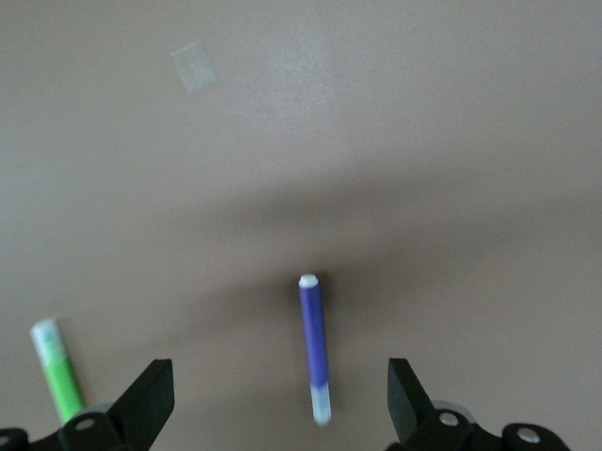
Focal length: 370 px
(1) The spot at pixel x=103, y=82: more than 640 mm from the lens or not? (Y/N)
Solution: N
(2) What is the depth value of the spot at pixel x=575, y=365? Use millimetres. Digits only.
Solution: 303
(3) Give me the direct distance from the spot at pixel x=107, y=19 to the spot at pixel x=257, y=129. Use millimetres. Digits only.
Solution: 126
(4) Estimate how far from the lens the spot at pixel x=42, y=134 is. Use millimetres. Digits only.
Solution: 269
